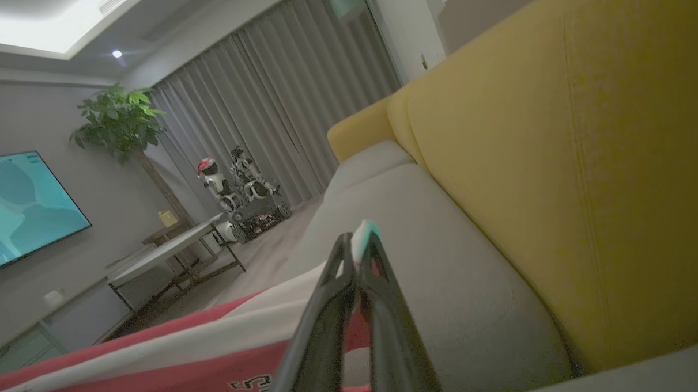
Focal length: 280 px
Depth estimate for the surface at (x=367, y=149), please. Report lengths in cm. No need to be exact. 252 cm.
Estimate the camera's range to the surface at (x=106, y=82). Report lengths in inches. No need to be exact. 131 in.
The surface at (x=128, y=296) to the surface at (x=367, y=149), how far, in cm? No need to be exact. 222 cm.
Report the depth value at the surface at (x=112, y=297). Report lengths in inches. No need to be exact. 79 in.
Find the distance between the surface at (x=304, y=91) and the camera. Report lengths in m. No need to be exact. 3.47 m.
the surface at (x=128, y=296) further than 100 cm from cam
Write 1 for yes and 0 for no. 1
